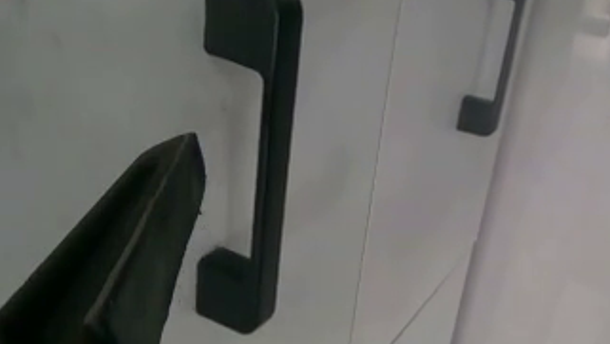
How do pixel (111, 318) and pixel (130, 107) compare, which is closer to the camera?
Pixel (111, 318)
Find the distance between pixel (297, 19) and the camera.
149 millimeters
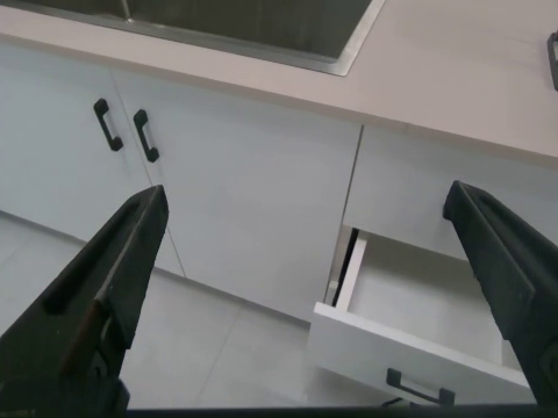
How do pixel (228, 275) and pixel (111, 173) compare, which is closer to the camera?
Pixel (111, 173)
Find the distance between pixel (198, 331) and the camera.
1011 millimeters
